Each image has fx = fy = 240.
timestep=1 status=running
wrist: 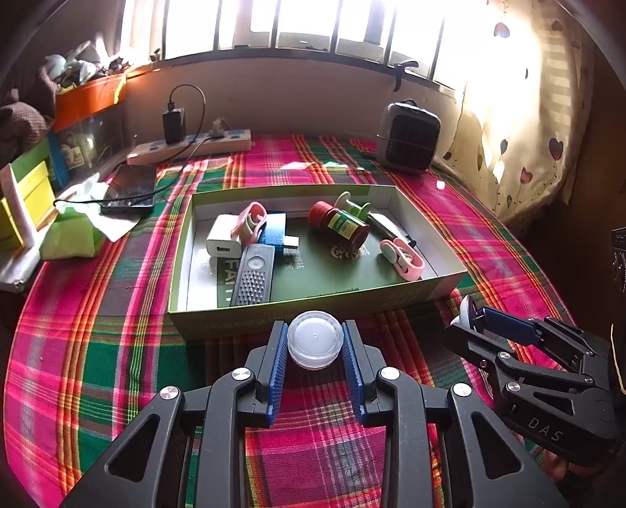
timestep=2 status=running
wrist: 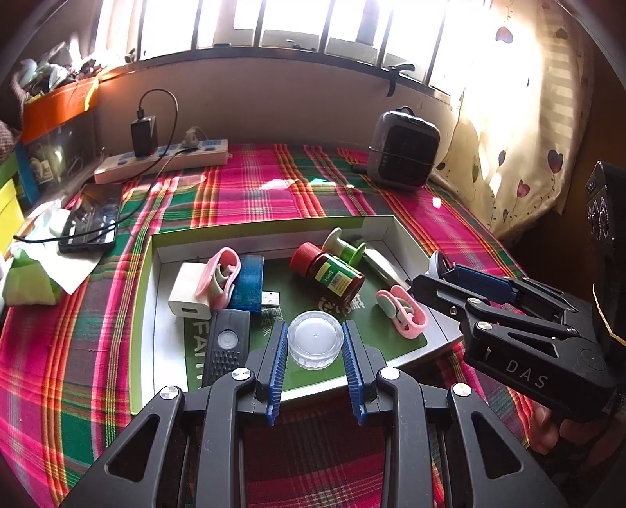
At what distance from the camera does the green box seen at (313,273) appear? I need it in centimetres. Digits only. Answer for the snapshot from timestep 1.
21.0
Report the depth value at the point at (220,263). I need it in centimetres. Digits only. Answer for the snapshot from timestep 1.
20.4
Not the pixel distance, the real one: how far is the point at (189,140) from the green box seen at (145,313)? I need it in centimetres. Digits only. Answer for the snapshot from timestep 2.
33.5
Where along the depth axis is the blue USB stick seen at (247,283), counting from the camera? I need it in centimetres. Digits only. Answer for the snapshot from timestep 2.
17.8
